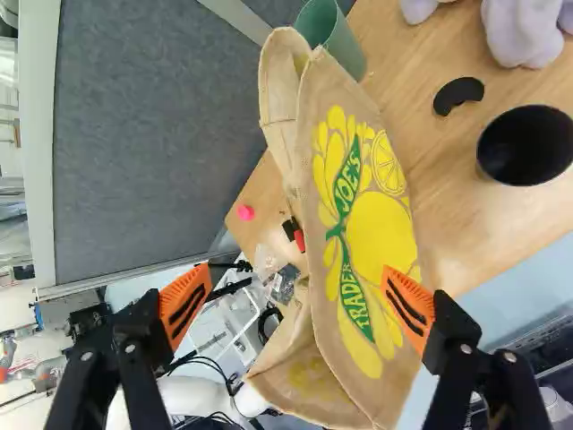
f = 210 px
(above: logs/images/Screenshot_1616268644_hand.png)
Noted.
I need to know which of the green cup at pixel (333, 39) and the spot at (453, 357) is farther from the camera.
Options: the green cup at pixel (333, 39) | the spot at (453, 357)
the green cup at pixel (333, 39)
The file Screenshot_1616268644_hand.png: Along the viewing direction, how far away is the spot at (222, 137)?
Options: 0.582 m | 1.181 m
0.582 m
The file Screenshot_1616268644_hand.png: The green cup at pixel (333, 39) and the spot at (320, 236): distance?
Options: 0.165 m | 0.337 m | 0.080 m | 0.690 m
0.337 m
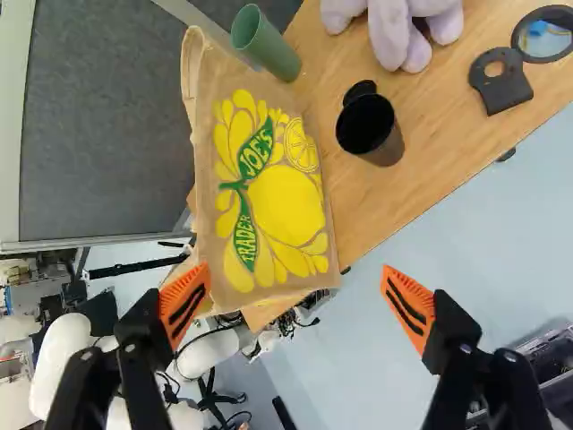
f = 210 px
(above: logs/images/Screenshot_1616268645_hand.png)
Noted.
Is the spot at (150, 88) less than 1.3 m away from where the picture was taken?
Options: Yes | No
Yes
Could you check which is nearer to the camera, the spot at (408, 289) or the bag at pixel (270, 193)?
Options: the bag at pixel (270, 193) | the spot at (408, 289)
the spot at (408, 289)
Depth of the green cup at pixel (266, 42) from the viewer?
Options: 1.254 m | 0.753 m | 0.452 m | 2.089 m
0.452 m
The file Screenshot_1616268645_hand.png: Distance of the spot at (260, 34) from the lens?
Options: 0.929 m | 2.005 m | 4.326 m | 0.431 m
0.431 m
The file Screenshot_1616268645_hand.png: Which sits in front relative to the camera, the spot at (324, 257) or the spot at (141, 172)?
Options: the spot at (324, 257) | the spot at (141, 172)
the spot at (324, 257)
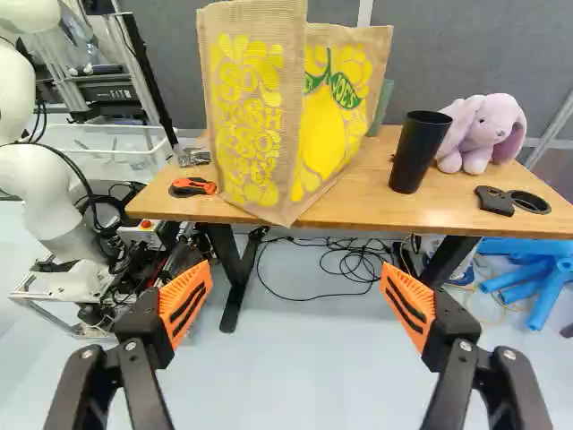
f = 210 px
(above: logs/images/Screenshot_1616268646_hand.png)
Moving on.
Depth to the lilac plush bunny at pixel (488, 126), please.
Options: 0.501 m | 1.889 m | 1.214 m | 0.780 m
0.501 m
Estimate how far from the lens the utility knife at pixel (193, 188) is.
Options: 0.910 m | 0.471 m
0.471 m
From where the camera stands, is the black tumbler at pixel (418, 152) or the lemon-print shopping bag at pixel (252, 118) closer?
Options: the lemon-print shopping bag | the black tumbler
the lemon-print shopping bag
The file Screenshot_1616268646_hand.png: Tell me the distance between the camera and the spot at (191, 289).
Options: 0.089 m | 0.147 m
0.147 m
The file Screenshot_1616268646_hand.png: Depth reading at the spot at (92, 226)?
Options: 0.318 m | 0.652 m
0.652 m
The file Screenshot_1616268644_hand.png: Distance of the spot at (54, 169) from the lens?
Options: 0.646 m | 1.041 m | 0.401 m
0.401 m
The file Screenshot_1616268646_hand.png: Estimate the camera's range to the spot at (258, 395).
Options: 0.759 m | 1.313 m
0.759 m
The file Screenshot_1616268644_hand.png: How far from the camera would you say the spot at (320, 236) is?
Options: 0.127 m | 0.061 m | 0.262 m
0.262 m
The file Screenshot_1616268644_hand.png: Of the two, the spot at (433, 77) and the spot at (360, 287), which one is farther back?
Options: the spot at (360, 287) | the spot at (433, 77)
the spot at (433, 77)
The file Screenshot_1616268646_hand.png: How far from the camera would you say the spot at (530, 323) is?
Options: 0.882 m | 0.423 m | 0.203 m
0.882 m
